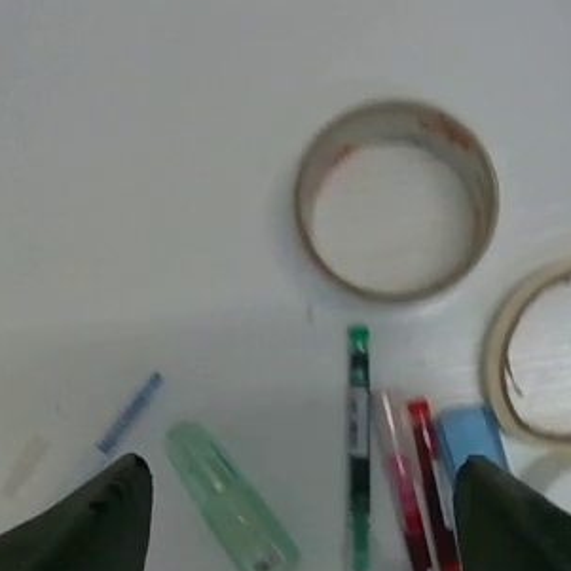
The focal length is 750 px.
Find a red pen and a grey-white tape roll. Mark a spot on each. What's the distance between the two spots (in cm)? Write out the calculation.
Red pen: at (422, 416), depth ≈ 33.7 cm
Grey-white tape roll: at (422, 126), depth ≈ 32.6 cm
Difference across the image ≈ 12.8 cm
Depth difference = 33.7 - 32.6 = 1.1 cm
Straight-line distance = √(difference across the image² + depth difference²) = √(12.8² + 1.1²) = 12.8 cm
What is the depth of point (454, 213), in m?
0.342
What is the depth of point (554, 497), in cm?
33.1
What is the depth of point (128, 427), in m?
0.355
